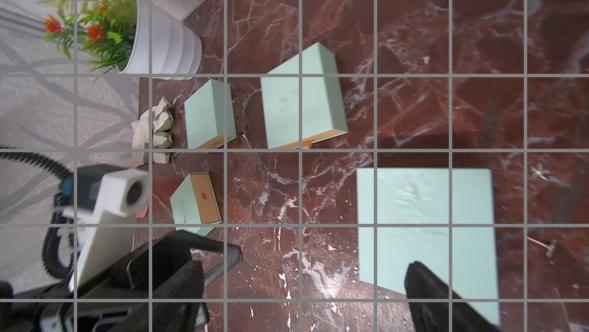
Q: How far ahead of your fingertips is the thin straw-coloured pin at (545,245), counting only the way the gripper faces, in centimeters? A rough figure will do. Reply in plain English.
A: About 5 centimetres.
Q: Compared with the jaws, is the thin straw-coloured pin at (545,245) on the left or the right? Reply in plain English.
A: Right, as far as I can tell.
